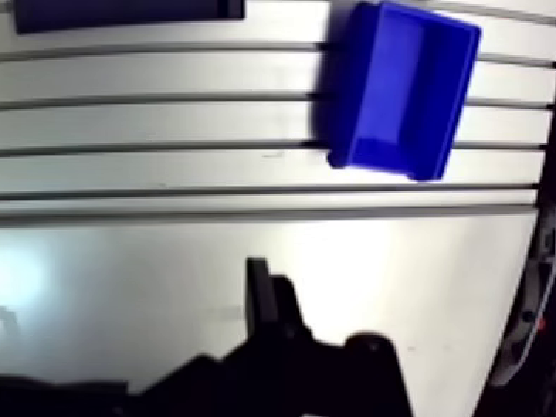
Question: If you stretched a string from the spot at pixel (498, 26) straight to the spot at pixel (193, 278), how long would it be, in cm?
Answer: 43.3 centimetres

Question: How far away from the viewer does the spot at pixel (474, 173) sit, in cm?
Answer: 59.9 centimetres

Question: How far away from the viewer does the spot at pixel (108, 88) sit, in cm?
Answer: 49.7 centimetres

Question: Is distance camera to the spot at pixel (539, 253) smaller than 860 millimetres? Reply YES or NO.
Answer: YES

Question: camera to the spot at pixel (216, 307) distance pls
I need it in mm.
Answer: 612 millimetres

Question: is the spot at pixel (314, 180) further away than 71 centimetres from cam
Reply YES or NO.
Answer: NO

